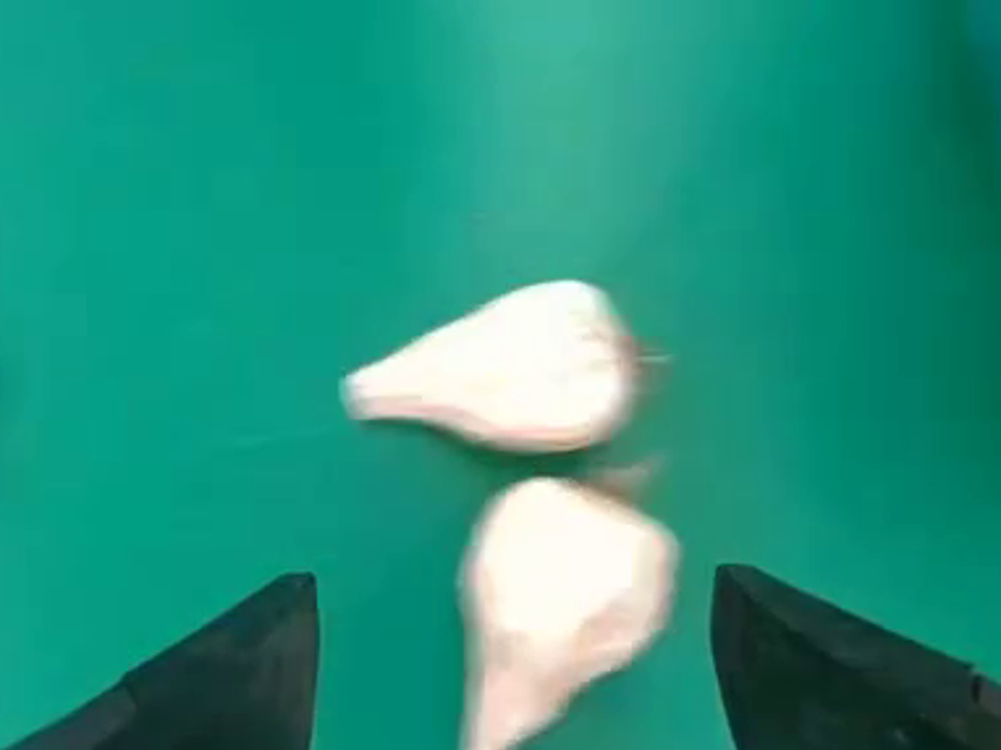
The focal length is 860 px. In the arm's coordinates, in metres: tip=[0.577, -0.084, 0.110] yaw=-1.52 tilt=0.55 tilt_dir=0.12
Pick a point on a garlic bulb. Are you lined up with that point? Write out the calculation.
Garlic bulb: at (569, 567)
Going straight down, the gripper lands at: (479, 620)
Error right in the image ≈ 0.020 m
Error up in the image ≈ 0.011 m
Image right, in the arm's axes = (cos(yaw), sin(yaw)) = (cos(-1.52), sin(-1.52)) = (0.051, -0.999)
Image up, in the arm's axes = (-sin(yaw), cos(yaw)) = (0.999, 0.051)
Move = error right × image right + error up × image up = 0.020 × (0.051, -0.999) + 0.011 × (0.999, 0.051) = (0.012, -0.019) m
Goal = tip + move = (0.577, -0.084) + (0.012, -0.019) = (0.589, -0.103) m
Length of the move = √(0.012² + (-0.019)²) = 0.022 m
Lined up (within 0.02 m)? 0.022 ≥ 0.02, so no
